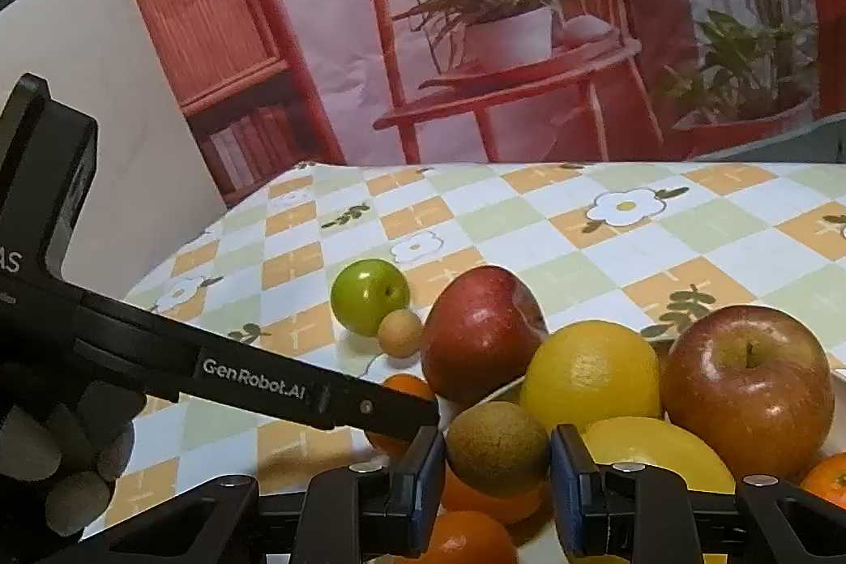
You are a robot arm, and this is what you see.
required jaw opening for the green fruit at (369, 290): 4.6 centimetres.
